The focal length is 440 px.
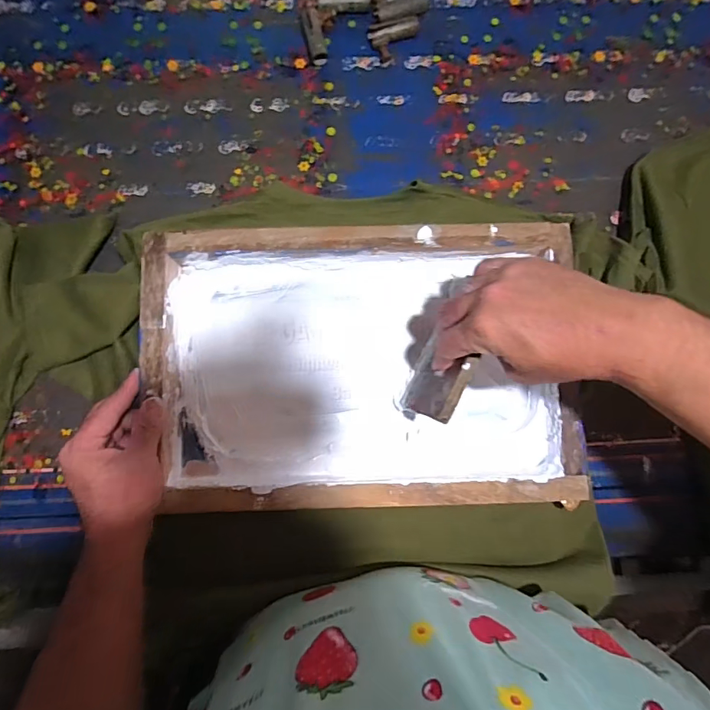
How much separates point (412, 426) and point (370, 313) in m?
0.130

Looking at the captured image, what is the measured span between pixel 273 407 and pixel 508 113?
0.440 meters

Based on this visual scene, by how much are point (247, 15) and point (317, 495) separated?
0.556 metres

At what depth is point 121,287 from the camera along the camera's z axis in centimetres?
45.1

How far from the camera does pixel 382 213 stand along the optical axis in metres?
0.477

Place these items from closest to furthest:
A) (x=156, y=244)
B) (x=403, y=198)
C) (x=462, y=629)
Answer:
1. (x=462, y=629)
2. (x=156, y=244)
3. (x=403, y=198)

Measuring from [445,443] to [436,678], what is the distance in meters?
0.218

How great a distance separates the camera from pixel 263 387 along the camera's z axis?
1.513ft

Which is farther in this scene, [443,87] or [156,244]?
[443,87]

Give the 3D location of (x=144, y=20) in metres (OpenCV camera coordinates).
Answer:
(-0.247, -0.392, 0.518)

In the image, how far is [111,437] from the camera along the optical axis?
439 mm

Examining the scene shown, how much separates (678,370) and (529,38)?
0.474m

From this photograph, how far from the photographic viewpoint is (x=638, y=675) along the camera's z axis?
10.61 inches

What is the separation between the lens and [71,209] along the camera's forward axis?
0.497 m

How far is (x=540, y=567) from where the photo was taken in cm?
44.8

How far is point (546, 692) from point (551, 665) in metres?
0.023

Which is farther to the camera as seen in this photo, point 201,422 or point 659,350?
point 201,422

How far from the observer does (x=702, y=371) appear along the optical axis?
27.0cm

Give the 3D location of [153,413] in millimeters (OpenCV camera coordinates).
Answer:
(-187, 55, 412)

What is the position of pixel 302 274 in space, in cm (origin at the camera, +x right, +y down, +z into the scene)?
(-5.7, -8.8, 48.6)

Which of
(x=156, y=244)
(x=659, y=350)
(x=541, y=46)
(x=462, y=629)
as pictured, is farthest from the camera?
(x=541, y=46)

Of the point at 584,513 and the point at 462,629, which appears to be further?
the point at 584,513

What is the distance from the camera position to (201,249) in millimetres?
437
